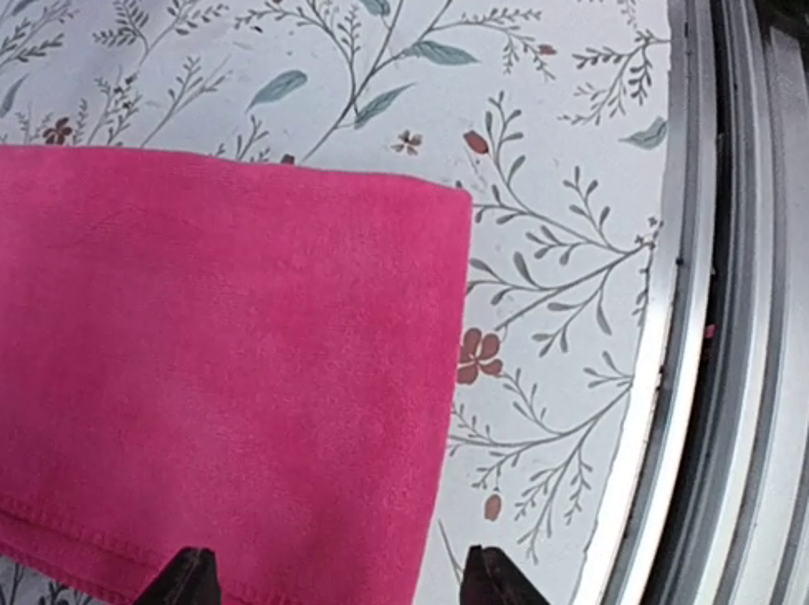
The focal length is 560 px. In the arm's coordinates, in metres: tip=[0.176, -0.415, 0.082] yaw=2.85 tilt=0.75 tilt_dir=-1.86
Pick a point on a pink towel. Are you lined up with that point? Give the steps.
Pink towel: at (110, 356)
Spot straight below the gripper: (342, 536)
Offset right in the picture ≈ -0.073 m
Offset up in the picture ≈ 0.052 m
Picture right, in the arm's axes = (cos(yaw), sin(yaw)) = (cos(2.85), sin(2.85)) = (-0.958, 0.287)
Picture up, in the arm's axes = (-sin(yaw), cos(yaw)) = (-0.287, -0.958)
Move = offset right * picture right + offset up * picture up = -0.073 * (-0.958, 0.287) + 0.052 * (-0.287, -0.958) = (0.055, -0.071) m
Target = tip + move = (0.176, -0.415) + (0.055, -0.071) = (0.231, -0.486) m
Distance to move = sqrt(0.055^2 + (-0.071)^2) = 0.090 m
Lined up (within 0.02 m)? 0.090 >= 0.02, so no
